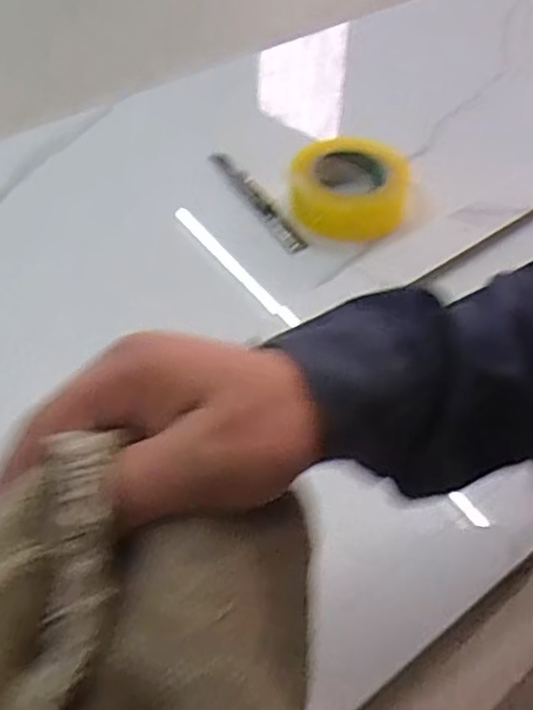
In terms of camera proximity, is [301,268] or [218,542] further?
[301,268]

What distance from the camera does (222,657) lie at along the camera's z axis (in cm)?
24.1

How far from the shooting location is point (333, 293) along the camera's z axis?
63.0cm

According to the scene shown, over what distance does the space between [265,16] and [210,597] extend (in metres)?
1.406

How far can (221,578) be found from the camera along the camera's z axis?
24.7cm

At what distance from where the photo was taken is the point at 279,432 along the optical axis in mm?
253

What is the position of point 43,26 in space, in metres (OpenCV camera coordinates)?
(-0.322, -0.475, 0.910)

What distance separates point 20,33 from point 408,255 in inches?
26.22

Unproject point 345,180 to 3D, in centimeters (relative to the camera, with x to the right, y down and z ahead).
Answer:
(8.5, -18.9, 70.3)

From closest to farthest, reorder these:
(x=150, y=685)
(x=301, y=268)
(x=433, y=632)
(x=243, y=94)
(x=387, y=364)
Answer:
(x=150, y=685) → (x=387, y=364) → (x=433, y=632) → (x=301, y=268) → (x=243, y=94)

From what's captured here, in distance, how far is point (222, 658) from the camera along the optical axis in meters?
0.241

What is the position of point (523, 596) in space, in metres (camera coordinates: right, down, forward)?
(0.172, 0.158, 0.471)

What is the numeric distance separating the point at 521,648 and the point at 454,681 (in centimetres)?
5.2

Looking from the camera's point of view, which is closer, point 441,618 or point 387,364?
point 387,364

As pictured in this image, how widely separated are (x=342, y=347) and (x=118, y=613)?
13.0 centimetres

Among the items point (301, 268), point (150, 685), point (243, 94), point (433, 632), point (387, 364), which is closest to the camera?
point (150, 685)

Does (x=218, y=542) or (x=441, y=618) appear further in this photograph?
(x=441, y=618)

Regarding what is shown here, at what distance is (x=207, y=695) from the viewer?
23.9 cm

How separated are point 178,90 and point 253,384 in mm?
668

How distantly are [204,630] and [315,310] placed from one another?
42.0 centimetres

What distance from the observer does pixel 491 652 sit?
454mm

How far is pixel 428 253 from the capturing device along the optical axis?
0.650 m

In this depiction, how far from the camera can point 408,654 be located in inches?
17.77
